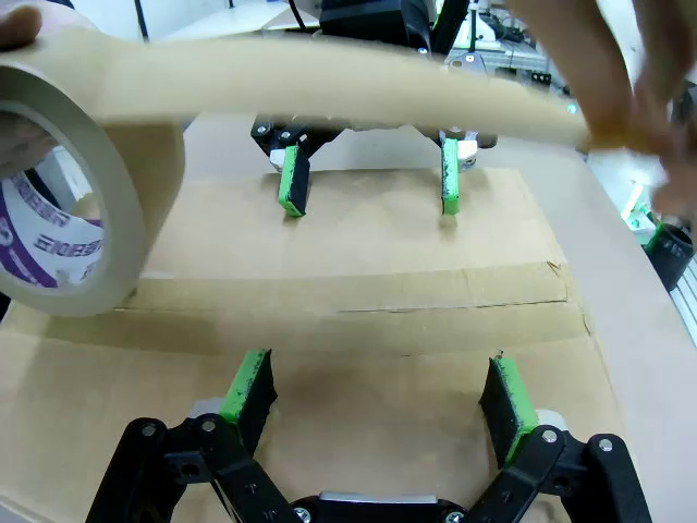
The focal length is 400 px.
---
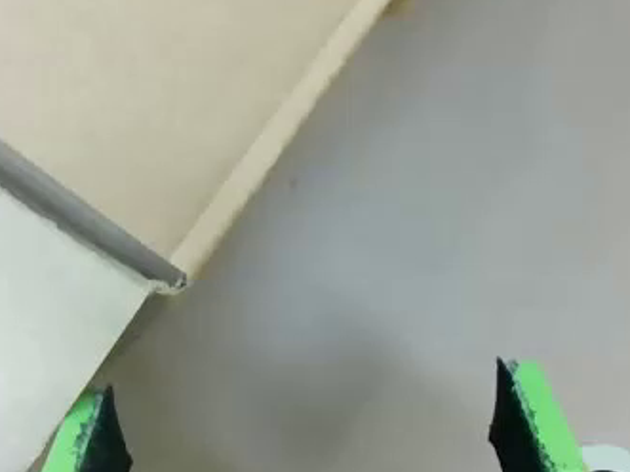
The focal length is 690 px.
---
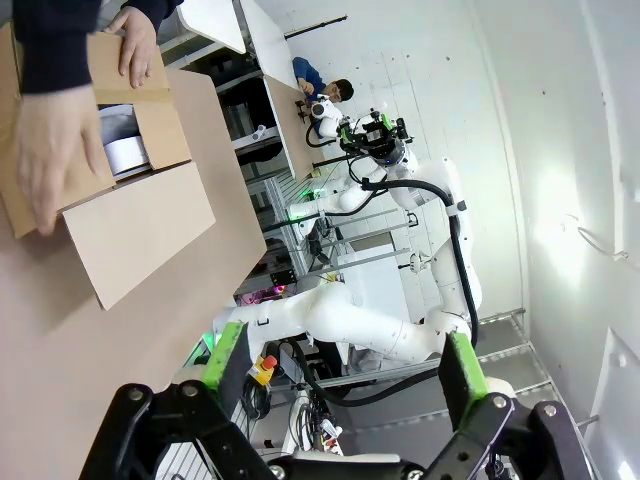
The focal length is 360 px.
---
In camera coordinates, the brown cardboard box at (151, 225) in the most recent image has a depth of 0.477 m.
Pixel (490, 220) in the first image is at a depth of 0.220 m.
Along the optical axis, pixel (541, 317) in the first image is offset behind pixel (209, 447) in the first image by 0.087 m.
